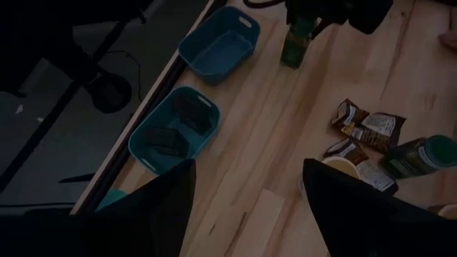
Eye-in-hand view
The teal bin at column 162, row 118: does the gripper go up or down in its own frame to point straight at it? down
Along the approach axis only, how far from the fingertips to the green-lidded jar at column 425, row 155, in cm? 18.4cm
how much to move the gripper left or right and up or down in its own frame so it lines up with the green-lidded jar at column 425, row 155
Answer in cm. right: 25.4cm and down: 8.2cm
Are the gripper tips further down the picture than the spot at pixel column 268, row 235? no
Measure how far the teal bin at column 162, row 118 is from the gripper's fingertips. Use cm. 34.8cm
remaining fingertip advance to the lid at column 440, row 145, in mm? 187mm
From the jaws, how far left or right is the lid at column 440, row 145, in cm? right: 27.1cm
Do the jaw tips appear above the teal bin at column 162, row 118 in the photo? no
